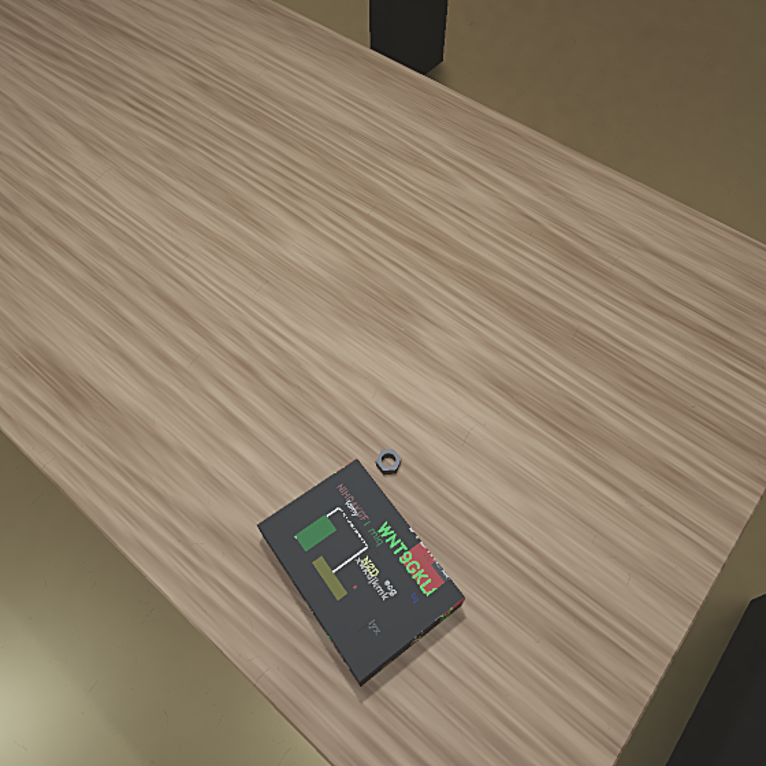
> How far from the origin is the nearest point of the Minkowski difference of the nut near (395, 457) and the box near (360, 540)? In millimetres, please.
16 mm.
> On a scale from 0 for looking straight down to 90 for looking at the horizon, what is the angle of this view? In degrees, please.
31°.
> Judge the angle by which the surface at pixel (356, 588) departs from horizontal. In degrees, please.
0°.
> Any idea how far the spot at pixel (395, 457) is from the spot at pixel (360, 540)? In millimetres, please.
86 mm.
